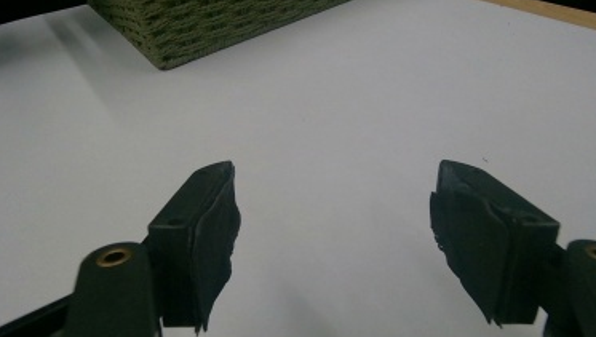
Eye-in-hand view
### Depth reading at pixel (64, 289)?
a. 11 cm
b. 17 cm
b

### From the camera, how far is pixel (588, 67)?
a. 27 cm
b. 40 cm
a

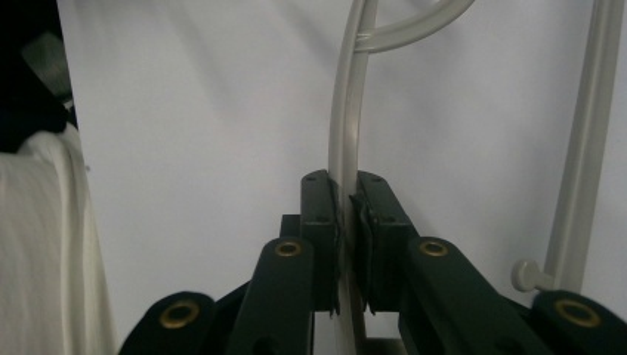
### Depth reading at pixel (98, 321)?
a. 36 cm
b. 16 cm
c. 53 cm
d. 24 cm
b

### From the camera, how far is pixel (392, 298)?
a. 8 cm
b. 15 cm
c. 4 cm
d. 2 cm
a

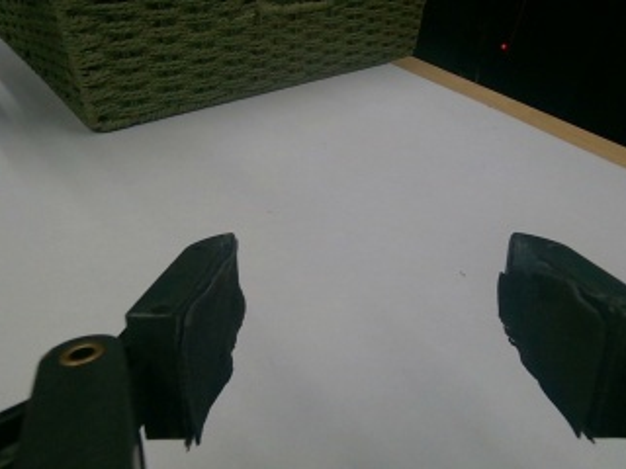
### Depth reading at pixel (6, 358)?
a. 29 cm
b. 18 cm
b

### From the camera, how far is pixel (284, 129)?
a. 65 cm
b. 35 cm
b

